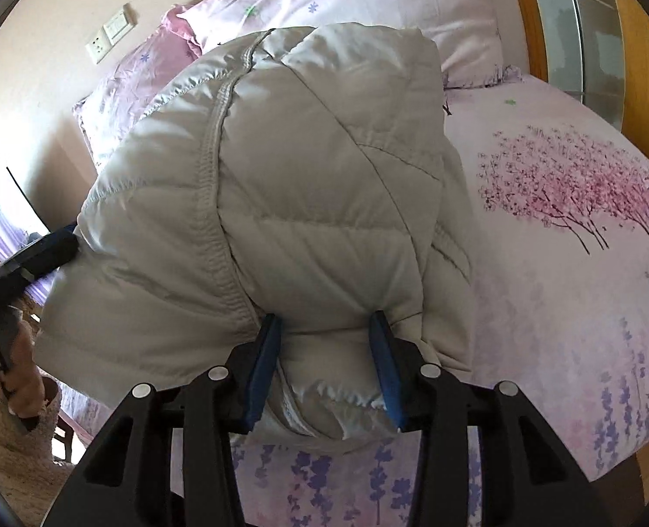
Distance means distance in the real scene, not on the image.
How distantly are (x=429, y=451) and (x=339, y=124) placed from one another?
0.381 feet

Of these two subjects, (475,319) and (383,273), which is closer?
(383,273)

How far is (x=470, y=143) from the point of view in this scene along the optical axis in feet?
0.755

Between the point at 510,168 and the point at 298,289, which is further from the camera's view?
the point at 510,168

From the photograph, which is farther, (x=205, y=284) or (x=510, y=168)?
(x=510, y=168)

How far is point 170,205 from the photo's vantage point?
0.353ft

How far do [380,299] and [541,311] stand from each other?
4.05 inches

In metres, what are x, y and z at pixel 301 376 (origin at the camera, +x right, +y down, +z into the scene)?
(-0.009, 0.046, 0.101)

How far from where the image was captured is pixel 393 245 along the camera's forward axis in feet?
0.330

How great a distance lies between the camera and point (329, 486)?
3.83 inches

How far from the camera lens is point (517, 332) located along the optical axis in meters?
0.115

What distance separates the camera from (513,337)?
0.114m

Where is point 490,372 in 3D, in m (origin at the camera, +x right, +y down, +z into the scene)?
(0.083, 0.056, 0.109)

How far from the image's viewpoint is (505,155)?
0.667 ft

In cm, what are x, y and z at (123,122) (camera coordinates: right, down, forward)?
(-45.5, -31.2, 41.3)

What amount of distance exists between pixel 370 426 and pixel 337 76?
0.512 feet

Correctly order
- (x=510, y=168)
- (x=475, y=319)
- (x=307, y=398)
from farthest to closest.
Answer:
1. (x=510, y=168)
2. (x=475, y=319)
3. (x=307, y=398)

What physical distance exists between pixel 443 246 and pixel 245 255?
0.285ft

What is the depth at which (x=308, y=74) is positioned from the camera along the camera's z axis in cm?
10.9

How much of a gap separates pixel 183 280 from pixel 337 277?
0.067m

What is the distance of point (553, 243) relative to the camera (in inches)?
5.29

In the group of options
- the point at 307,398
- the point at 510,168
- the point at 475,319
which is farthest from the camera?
the point at 510,168

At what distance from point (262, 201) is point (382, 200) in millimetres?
48
